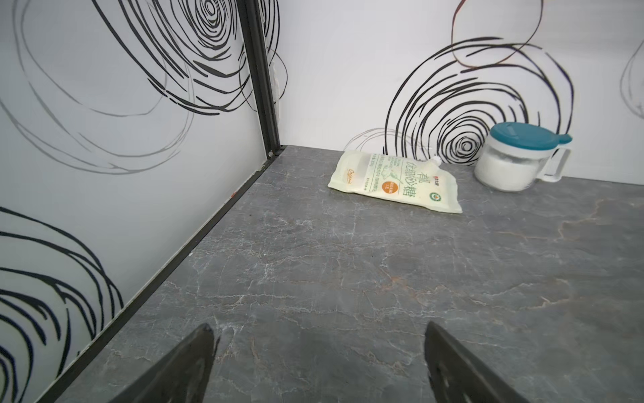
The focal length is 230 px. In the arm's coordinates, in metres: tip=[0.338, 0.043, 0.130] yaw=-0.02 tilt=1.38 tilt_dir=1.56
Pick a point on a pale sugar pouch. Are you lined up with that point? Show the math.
Pale sugar pouch: at (394, 182)
Going straight down, the gripper lands: below the image
Error right in the image ≈ 0.127 m
Error up in the image ≈ 0.278 m
Image right, in the arm's axes = (cos(yaw), sin(yaw)) = (cos(-0.02), sin(-0.02)) = (1.000, -0.020)
Image up, in the arm's axes = (-sin(yaw), cos(yaw)) = (0.020, 1.000)
Move = error right · image right + error up · image up = 0.127 · (1.000, -0.020) + 0.278 · (0.020, 1.000) = (0.133, 0.275) m
Goal = tip + move = (0.338, 0.043) + (0.133, 0.275) = (0.471, 0.318) m
Distance to move = √(0.133² + 0.275²) = 0.305 m
Lined up (within 0.02 m)? 0.305 ≥ 0.02, so no
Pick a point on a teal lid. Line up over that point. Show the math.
Teal lid: at (523, 134)
Going straight down, the gripper lands: below the image
Error right in the image ≈ 0.309 m
Error up in the image ≈ 0.282 m
Image right, in the arm's axes = (cos(yaw), sin(yaw)) = (cos(-0.02), sin(-0.02)) = (1.000, -0.020)
Image up, in the arm's axes = (-sin(yaw), cos(yaw)) = (0.020, 1.000)
Move = error right · image right + error up · image up = 0.309 · (1.000, -0.020) + 0.282 · (0.020, 1.000) = (0.315, 0.276) m
Goal = tip + move = (0.338, 0.043) + (0.315, 0.276) = (0.653, 0.319) m
Distance to move = √(0.315² + 0.276²) = 0.419 m
Lined up already (within 0.02 m)? 0.419 ≥ 0.02, so no
